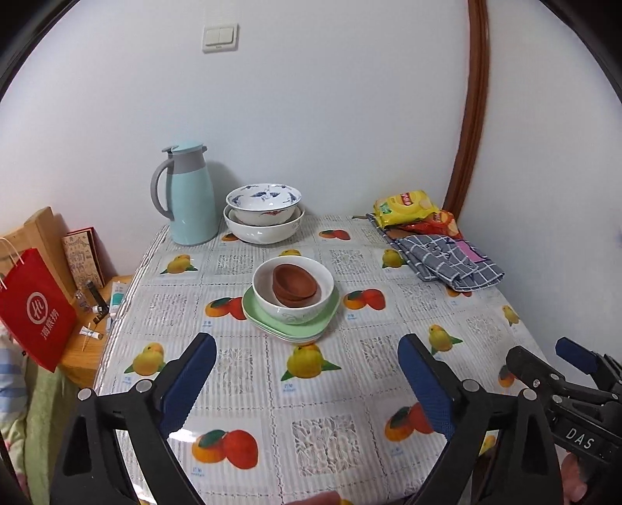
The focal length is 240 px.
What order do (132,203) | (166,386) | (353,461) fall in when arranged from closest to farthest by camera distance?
(166,386)
(353,461)
(132,203)

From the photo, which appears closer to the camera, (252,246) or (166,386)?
(166,386)

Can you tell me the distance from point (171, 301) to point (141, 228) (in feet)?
1.275

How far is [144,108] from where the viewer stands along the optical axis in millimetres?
410

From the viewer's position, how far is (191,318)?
0.367m

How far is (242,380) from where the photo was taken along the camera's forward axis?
0.963 ft

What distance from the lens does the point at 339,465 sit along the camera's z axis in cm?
21.2

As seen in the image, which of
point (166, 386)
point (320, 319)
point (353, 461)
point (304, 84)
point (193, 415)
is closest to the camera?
point (166, 386)

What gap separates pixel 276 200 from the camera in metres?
0.613

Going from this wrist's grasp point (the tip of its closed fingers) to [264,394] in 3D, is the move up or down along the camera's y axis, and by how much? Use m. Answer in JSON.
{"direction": "down", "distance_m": 0.128}

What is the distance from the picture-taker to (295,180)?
0.638 metres

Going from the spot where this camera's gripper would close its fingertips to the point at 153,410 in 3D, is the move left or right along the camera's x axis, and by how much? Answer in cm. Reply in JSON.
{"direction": "left", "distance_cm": 5.3}

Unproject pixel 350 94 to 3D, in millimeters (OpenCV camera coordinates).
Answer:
(117, -477, 510)

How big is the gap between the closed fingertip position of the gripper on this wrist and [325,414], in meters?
0.203

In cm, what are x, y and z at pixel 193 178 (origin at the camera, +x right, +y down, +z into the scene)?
(-24.8, -20.1, 45.0)

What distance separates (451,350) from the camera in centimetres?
34.8

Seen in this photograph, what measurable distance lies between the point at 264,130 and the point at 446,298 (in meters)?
0.596

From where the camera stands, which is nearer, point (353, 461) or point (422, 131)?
point (353, 461)

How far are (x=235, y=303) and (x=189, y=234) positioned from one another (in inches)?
9.39

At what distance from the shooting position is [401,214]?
0.607 m

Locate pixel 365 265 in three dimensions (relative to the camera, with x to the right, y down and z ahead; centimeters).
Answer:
(12.8, -1.1, 51.9)

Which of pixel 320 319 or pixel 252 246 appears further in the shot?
pixel 252 246

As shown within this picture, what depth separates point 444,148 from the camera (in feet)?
2.112

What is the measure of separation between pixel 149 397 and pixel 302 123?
0.648 metres

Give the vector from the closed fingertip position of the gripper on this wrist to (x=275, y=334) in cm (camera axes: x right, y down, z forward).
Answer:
(-4.4, 5.6, 19.8)

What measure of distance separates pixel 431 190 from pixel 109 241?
112.8cm

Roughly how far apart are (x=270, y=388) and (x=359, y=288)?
0.261 m
